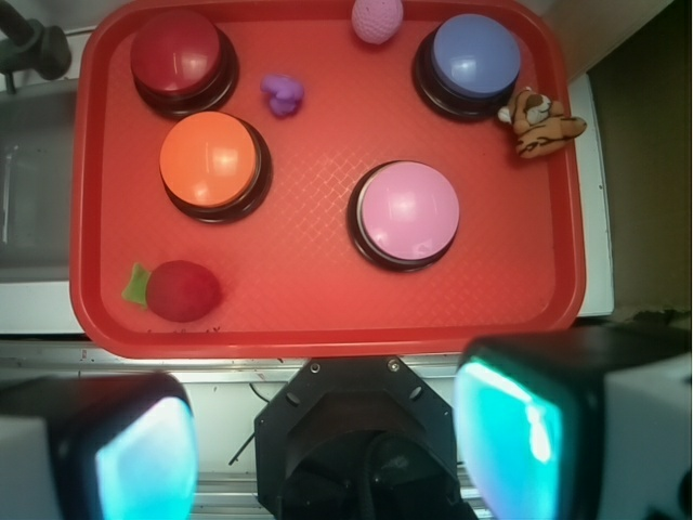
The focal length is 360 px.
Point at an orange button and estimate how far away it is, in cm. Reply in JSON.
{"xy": [210, 161], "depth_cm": 25.1}
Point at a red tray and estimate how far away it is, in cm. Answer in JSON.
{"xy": [326, 314], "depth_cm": 28.3}
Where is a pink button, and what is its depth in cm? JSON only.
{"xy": [407, 211], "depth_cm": 25.3}
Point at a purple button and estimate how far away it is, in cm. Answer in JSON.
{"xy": [473, 57], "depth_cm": 26.2}
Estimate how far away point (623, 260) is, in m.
0.286
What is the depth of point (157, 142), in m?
0.287
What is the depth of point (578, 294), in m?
0.279
